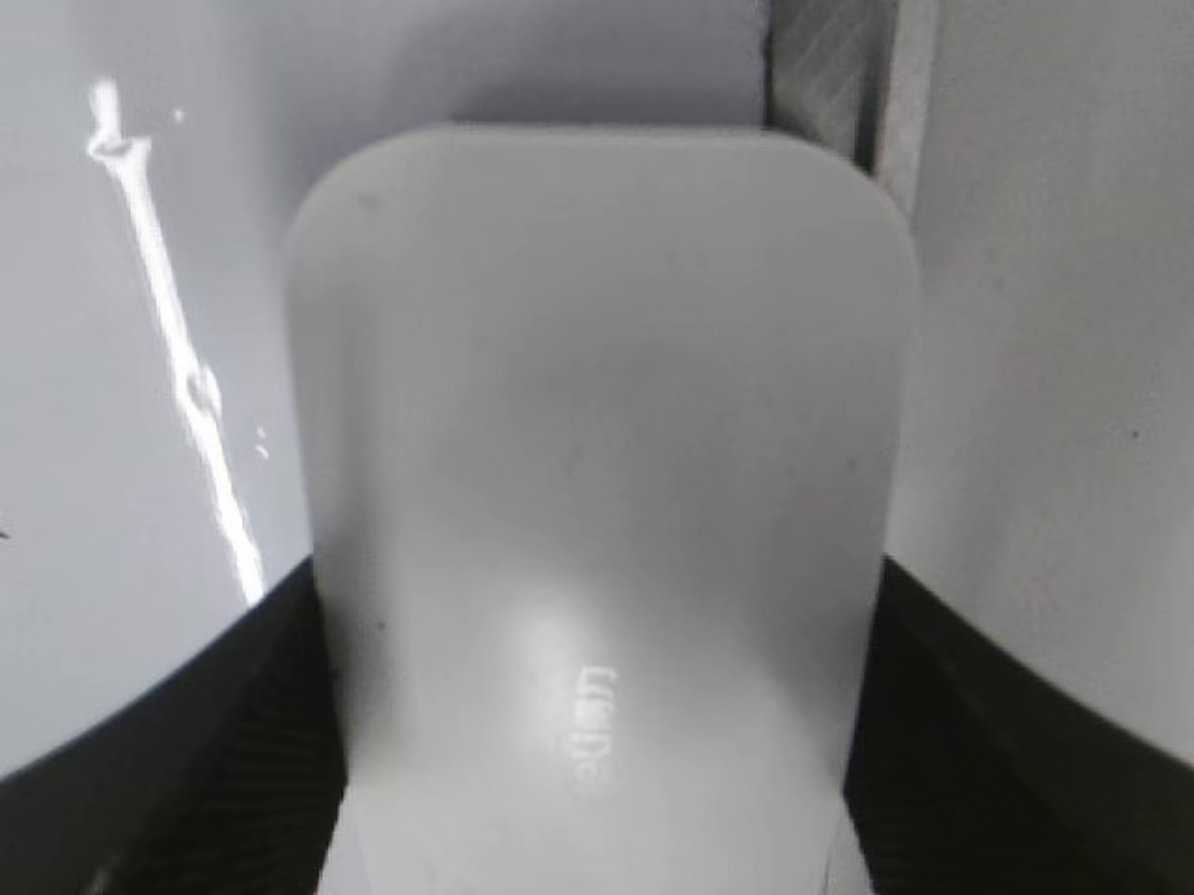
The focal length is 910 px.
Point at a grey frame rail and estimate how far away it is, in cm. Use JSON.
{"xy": [831, 56], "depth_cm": 10.6}
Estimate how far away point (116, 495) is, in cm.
15.1
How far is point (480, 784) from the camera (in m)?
0.112
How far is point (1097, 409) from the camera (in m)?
0.129
